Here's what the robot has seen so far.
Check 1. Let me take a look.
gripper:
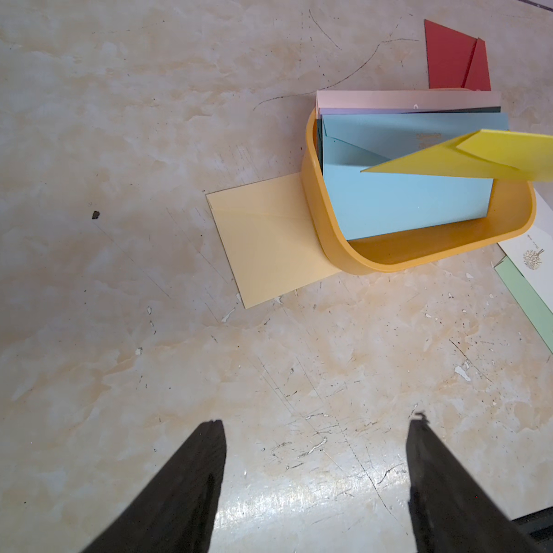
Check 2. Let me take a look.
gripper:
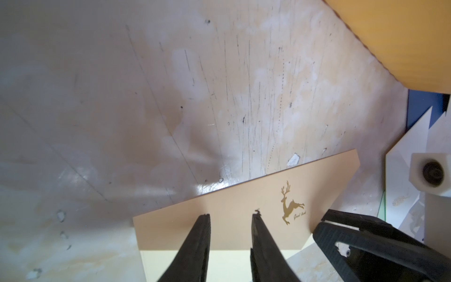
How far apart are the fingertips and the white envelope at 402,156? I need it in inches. 12.5 inches.
